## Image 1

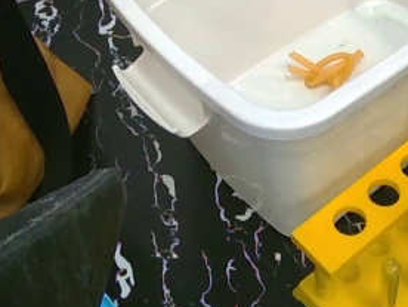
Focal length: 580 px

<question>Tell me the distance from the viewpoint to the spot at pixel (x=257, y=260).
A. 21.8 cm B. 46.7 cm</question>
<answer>B. 46.7 cm</answer>
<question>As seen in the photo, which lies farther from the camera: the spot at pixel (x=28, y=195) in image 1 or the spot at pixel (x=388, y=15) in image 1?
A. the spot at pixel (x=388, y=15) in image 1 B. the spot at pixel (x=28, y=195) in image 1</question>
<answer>A. the spot at pixel (x=388, y=15) in image 1</answer>
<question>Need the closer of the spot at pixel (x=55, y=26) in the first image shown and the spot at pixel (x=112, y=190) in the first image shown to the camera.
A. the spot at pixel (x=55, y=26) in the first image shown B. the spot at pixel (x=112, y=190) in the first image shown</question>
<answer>B. the spot at pixel (x=112, y=190) in the first image shown</answer>
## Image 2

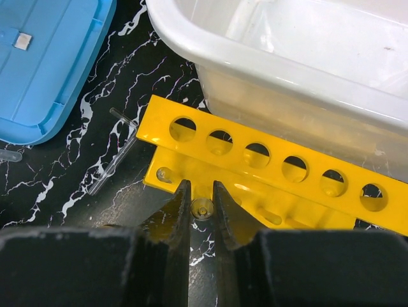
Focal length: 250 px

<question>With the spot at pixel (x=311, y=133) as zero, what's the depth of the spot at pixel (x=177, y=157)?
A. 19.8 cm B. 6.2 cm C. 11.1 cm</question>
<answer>B. 6.2 cm</answer>
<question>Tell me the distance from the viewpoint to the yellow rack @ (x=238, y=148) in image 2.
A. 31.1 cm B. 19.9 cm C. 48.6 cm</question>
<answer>B. 19.9 cm</answer>
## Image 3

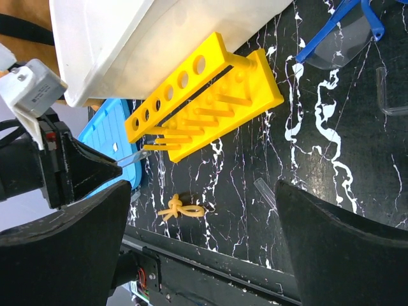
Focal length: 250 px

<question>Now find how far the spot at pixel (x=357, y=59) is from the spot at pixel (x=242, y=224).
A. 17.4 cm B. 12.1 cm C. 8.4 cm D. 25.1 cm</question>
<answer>D. 25.1 cm</answer>
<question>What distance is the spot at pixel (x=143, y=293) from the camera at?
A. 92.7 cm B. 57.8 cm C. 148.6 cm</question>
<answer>B. 57.8 cm</answer>
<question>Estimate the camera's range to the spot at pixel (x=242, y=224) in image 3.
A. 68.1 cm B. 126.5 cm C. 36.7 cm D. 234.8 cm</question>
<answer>C. 36.7 cm</answer>
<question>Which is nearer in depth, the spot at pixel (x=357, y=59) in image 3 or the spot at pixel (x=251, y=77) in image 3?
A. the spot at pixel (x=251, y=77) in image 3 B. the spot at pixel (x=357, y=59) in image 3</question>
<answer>B. the spot at pixel (x=357, y=59) in image 3</answer>
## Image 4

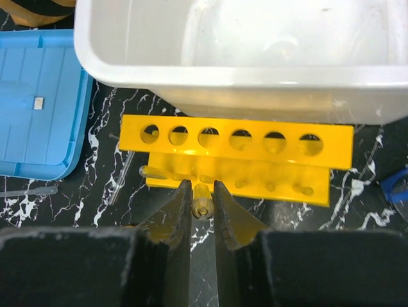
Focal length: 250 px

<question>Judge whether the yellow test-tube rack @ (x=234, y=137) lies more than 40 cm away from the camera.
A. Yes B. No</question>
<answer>B. No</answer>
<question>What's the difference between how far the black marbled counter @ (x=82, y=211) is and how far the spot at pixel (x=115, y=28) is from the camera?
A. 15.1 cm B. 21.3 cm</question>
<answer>A. 15.1 cm</answer>
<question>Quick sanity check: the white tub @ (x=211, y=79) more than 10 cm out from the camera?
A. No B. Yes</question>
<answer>B. Yes</answer>
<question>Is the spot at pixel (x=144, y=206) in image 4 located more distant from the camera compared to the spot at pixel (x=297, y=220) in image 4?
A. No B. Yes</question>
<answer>B. Yes</answer>
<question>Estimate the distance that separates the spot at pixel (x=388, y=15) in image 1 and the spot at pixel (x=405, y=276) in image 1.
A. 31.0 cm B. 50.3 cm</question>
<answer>A. 31.0 cm</answer>
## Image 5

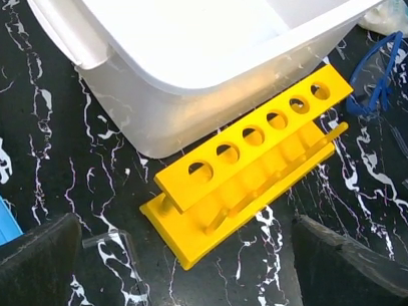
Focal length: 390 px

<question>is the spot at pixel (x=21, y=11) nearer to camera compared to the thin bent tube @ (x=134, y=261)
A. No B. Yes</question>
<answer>A. No</answer>
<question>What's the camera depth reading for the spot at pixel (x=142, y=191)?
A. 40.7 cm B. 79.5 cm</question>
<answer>A. 40.7 cm</answer>
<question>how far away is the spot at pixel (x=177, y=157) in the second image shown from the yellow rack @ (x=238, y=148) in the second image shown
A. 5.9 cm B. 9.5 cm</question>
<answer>B. 9.5 cm</answer>
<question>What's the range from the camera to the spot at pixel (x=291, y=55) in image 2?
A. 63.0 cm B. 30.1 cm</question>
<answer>B. 30.1 cm</answer>
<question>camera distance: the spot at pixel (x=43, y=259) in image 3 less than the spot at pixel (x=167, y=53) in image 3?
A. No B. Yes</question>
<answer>B. Yes</answer>
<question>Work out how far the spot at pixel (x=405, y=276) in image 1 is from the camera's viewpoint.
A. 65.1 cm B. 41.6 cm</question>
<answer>B. 41.6 cm</answer>
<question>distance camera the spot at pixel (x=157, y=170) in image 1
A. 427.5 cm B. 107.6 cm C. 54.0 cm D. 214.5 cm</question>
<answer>C. 54.0 cm</answer>
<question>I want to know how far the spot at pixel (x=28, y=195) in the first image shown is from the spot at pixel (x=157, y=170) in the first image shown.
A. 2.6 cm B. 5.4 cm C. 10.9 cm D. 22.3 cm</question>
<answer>C. 10.9 cm</answer>
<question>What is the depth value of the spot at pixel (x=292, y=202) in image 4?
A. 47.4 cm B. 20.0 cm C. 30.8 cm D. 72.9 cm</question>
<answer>C. 30.8 cm</answer>
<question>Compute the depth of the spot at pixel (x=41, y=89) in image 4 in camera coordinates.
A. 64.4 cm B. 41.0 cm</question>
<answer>B. 41.0 cm</answer>
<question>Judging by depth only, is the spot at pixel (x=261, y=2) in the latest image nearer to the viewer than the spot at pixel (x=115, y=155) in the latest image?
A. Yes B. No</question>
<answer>B. No</answer>
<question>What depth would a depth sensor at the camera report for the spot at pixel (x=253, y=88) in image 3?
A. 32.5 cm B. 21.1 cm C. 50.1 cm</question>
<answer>A. 32.5 cm</answer>
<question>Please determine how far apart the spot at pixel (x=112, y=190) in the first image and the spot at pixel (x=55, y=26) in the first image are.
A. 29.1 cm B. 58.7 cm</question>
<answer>B. 58.7 cm</answer>
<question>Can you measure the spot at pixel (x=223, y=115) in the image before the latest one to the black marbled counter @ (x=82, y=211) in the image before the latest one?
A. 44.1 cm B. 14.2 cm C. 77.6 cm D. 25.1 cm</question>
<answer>D. 25.1 cm</answer>
